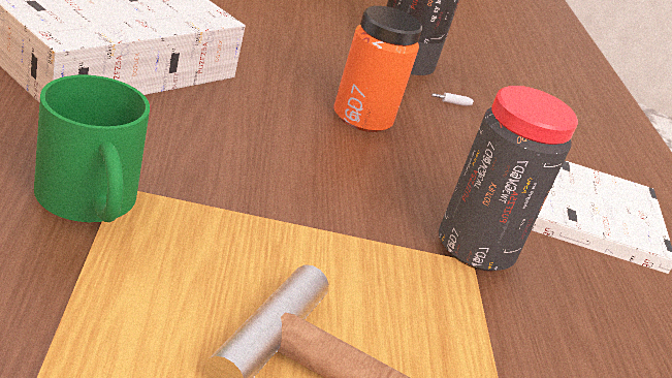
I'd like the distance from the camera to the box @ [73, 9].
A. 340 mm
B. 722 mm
B
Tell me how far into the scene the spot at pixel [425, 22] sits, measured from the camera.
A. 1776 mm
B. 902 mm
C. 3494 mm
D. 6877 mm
B
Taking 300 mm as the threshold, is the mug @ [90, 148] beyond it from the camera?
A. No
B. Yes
B
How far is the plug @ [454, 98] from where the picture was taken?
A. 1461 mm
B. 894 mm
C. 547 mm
B
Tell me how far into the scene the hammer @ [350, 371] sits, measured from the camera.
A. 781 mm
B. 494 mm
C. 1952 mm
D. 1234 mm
B
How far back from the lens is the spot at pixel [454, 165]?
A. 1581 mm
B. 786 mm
B
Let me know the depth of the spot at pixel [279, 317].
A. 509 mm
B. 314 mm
A
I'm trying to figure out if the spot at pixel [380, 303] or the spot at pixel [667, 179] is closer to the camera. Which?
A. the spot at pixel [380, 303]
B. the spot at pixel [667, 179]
A
